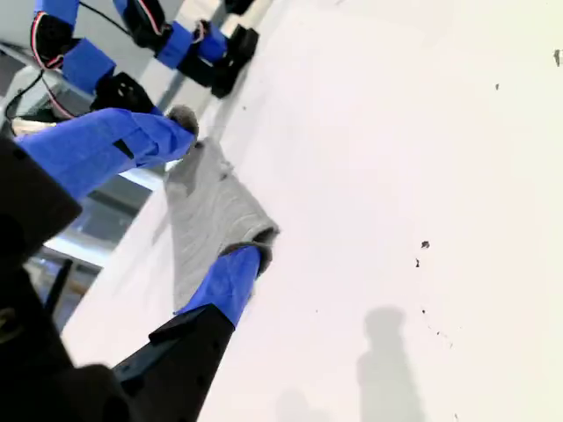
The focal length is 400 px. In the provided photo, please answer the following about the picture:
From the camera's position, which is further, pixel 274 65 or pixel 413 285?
pixel 274 65

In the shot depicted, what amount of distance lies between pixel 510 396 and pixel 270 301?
158 millimetres

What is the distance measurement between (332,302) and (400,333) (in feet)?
0.16

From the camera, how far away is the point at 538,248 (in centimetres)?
13.6

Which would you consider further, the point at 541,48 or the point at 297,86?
the point at 297,86

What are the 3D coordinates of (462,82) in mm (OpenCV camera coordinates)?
(94, -68, 212)

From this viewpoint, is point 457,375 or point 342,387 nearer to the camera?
point 457,375

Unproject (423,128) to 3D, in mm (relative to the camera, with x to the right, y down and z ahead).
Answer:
(76, -45, 219)

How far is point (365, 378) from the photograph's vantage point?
167 millimetres

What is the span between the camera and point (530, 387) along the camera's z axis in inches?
4.63

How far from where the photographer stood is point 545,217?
5.48 inches

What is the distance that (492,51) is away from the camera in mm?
204

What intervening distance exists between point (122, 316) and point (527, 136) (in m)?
0.55

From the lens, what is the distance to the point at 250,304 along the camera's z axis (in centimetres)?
27.7

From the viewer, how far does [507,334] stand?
0.13 metres

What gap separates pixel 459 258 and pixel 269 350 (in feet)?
0.41

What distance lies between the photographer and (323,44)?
16.99 inches
